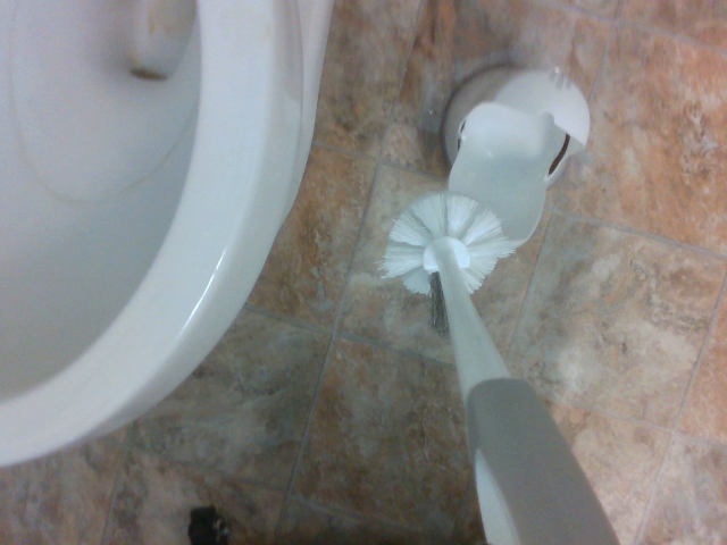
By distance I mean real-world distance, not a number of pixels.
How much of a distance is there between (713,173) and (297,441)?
41.5cm

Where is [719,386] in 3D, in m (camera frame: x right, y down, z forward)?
(0.302, 0.096, 0.586)

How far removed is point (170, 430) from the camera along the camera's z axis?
2.014 ft

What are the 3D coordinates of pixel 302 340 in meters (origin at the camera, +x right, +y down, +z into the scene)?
(-0.051, 0.058, 0.598)

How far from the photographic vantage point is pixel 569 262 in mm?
579

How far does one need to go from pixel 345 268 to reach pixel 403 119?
0.438ft

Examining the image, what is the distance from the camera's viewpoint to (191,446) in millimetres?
615

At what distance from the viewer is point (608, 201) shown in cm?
57.1

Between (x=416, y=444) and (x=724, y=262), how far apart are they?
0.298 m

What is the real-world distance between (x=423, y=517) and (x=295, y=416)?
0.144m

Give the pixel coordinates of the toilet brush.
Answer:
(450,244)

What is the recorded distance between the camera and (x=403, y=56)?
0.564 m

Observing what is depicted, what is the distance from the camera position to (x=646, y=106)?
561mm

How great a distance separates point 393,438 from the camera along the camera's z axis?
1.982 ft

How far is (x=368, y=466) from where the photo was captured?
60.8 centimetres
